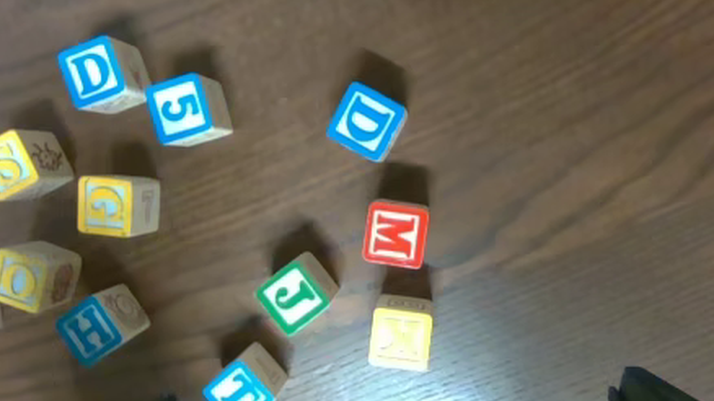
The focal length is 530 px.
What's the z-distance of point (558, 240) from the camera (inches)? Maybe 11.2in.
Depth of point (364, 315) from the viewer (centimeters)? That's 30.2cm.
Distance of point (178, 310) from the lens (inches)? 12.5in, roughly.
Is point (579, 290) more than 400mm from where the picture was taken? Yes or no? No
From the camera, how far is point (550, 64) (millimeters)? About 280mm from the camera.
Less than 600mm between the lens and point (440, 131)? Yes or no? Yes
